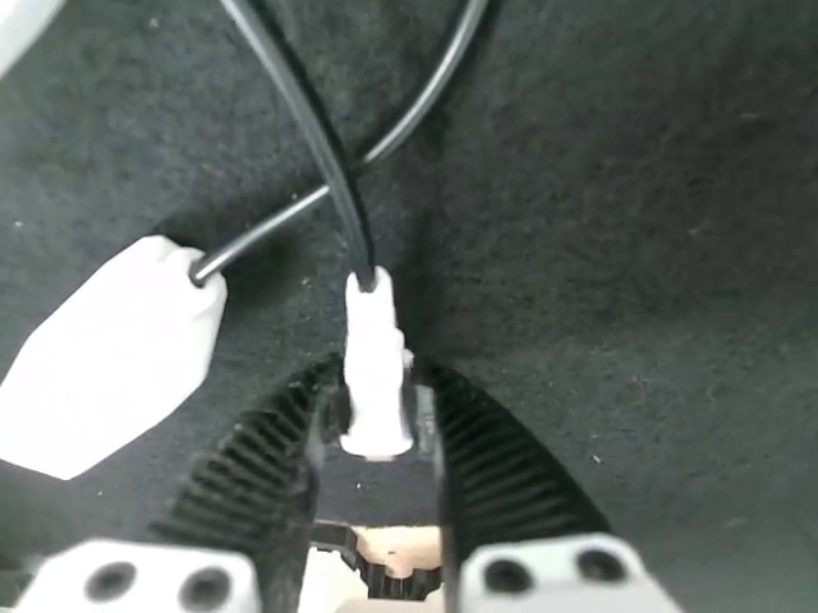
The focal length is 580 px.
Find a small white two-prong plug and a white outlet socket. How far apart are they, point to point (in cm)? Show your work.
Small white two-prong plug: pixel (373, 335), depth ~ 10.9 cm
White outlet socket: pixel (109, 359), depth ~ 10.0 cm
Difference across the image ~ 4.5 cm
Depth difference = 10.9 - 10.0 = 0.9 cm
Straight-line distance = sqrt(difference across the image**2 + depth difference**2) = sqrt(4.5**2 + 0.9**2) = 4.6 cm
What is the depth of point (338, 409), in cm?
11.5
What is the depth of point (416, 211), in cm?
10.5
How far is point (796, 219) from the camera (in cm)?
10.2
